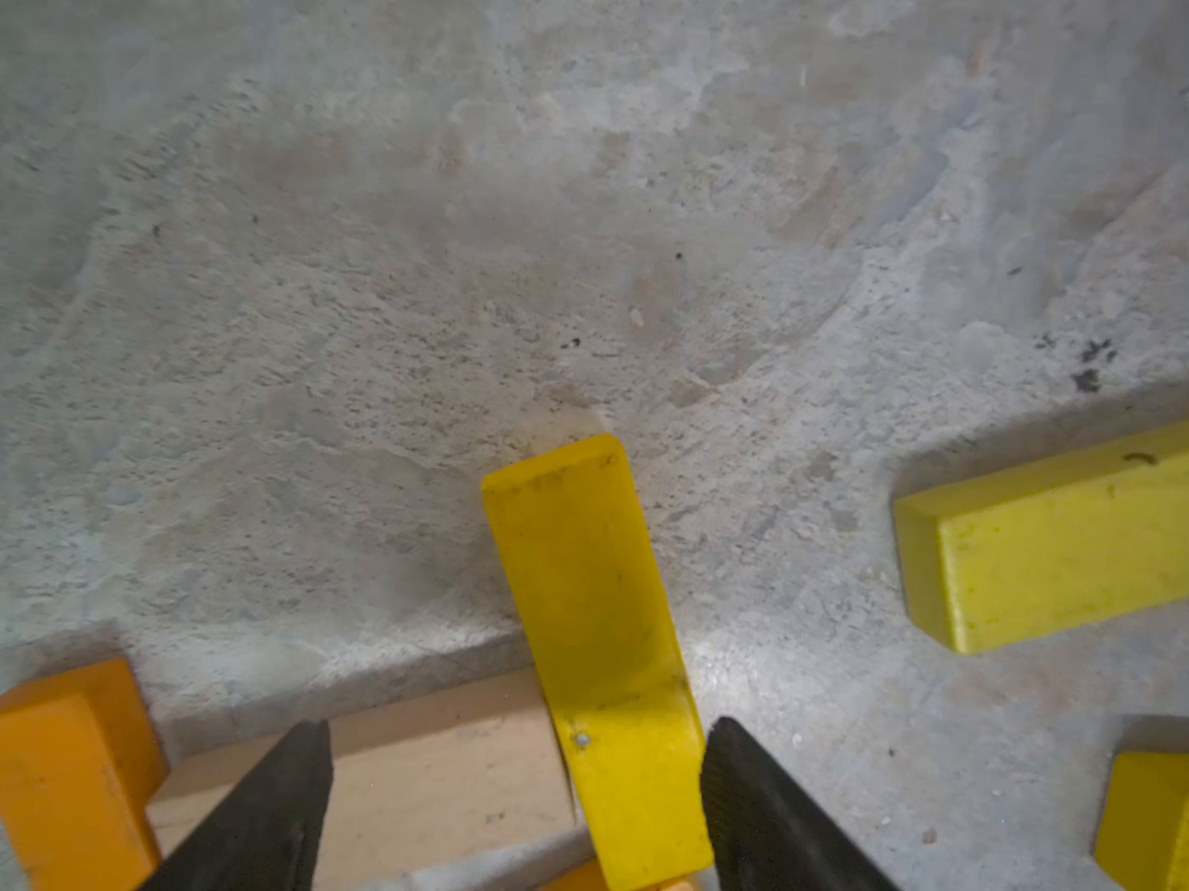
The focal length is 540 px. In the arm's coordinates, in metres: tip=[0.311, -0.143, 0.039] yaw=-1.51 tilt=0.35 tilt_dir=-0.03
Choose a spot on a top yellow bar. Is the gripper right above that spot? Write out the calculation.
Top yellow bar: at (1111, 529)
Spot straight below the gripper: (511, 650)
Gap right in the image ≈ 0.118 m
Gap up in the image ≈ 0.030 m
Image right, in the arm's axes = (cos(yaw), sin(yaw)) = (cos(-1.51), sin(-1.51)) = (0.061, -0.998)
Image up, in the arm's axes = (-sin(yaw), cos(yaw)) = (0.998, 0.061)
Move = gap right × image right + gap up × image up = 0.118 × (0.061, -0.998) + 0.030 × (0.998, 0.061) = (0.037, -0.116) m
New position = tip + move = (0.311, -0.143) + (0.037, -0.116) = (0.348, -0.259) m
Length of the move = √(0.037² + (-0.116)²) = 0.122 m
Lined up (within 0.02 m)? 0.122 ≥ 0.02, so no
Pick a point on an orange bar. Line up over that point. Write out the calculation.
Orange bar: at (61, 741)
Spot straight below the gripper: (511, 650)
Gap right in the image ≈ -0.094 m
Gap up in the image ≈ -0.010 m
Image right, in the arm's axes = (cos(yaw), sin(yaw)) = (cos(-1.51), sin(-1.51)) = (0.061, -0.998)
Image up, in the arm's axes = (-sin(yaw), cos(yaw)) = (0.998, 0.061)
Move = gap right × image right + gap up × image up = -0.094 × (0.061, -0.998) + (-0.010) × (0.998, 0.061) = (-0.016, 0.093) m
New position = tip + move = (0.311, -0.143) + (-0.016, 0.093) = (0.295, -0.050) m
Length of the move = √((-0.016)² + 0.093²) = 0.094 m
Lined up already (within 0.02 m)? 0.094 ≥ 0.02, so no
